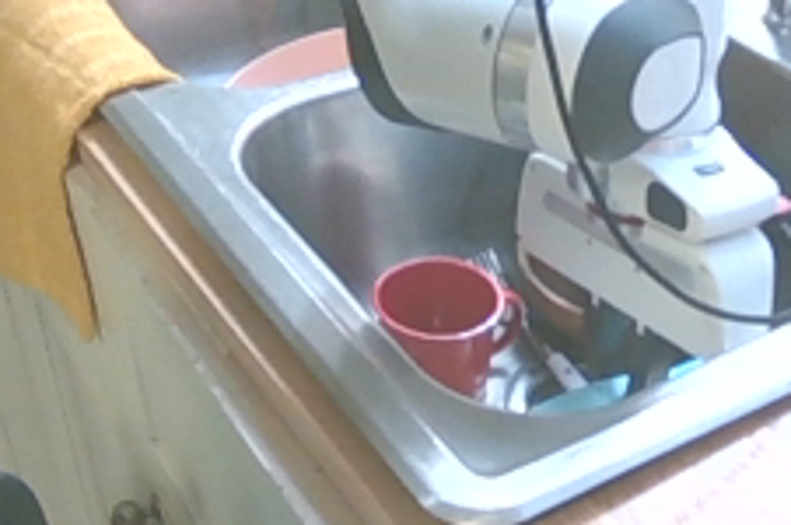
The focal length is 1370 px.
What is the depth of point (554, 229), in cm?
87.6
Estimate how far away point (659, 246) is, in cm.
79.7
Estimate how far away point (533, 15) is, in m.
0.670
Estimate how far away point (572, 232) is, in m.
0.861
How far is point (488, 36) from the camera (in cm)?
68.0
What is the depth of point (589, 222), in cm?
84.7
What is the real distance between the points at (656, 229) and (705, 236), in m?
0.039
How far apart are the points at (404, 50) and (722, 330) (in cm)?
23.4
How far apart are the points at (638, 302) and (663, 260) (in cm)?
3.7
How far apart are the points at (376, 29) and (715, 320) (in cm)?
24.4
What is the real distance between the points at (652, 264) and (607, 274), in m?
0.046
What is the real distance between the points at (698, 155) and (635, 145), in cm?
9.4
